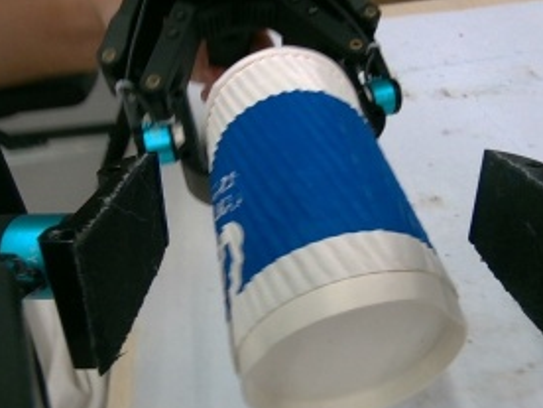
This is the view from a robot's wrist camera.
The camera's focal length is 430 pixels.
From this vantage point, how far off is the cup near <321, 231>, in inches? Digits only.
3.7

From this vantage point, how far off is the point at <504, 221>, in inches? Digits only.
3.5

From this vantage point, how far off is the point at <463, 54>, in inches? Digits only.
17.8

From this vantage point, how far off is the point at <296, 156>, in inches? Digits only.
4.4

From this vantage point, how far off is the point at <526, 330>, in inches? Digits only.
9.0

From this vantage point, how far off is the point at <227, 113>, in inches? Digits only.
5.3

